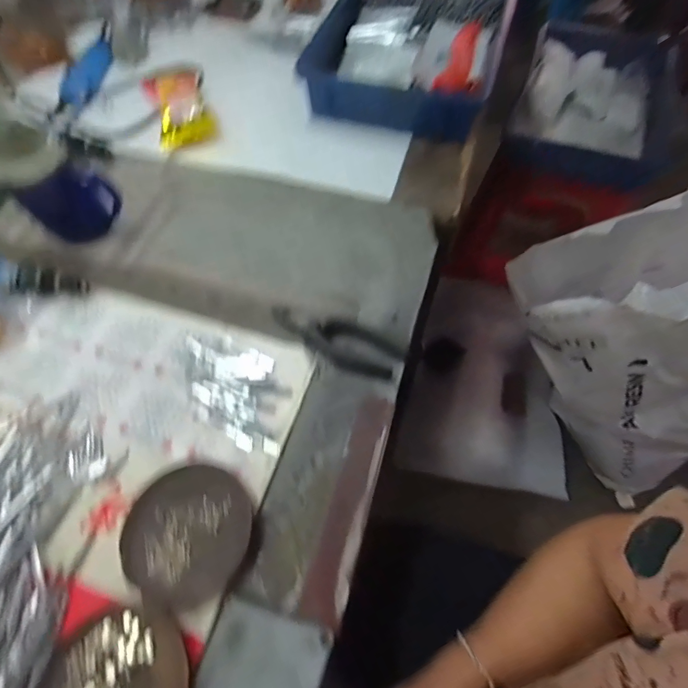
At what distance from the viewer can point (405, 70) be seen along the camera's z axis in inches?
24.57

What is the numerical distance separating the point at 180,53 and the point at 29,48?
263 millimetres

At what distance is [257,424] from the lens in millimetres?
402

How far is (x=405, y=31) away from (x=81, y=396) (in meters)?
0.80

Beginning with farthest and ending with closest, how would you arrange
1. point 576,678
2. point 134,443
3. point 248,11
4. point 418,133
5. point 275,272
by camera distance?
point 248,11 > point 418,133 > point 275,272 > point 134,443 > point 576,678

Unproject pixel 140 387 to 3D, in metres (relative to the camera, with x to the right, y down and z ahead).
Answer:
(-0.225, 0.048, 0.436)

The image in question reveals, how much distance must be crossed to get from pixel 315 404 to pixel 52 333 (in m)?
0.34

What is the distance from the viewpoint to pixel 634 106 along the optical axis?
0.84 m

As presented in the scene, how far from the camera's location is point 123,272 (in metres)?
0.51

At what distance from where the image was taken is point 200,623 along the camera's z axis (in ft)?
1.06

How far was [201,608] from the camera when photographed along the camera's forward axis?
32.8cm

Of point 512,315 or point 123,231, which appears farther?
point 512,315

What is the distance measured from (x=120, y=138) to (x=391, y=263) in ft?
1.55

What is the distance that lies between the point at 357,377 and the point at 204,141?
18.52 inches

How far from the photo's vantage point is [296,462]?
0.39 m

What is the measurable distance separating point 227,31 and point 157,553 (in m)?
0.96

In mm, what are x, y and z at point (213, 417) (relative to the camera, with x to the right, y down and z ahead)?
(-136, 77, 410)

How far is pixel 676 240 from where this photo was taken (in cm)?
76.9

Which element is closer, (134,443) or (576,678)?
(576,678)

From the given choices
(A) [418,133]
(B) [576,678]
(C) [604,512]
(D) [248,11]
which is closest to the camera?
(B) [576,678]

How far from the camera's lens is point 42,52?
0.74m

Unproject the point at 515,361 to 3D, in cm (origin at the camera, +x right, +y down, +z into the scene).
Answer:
(43.3, 4.5, 99.2)

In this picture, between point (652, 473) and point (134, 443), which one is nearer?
point (134, 443)
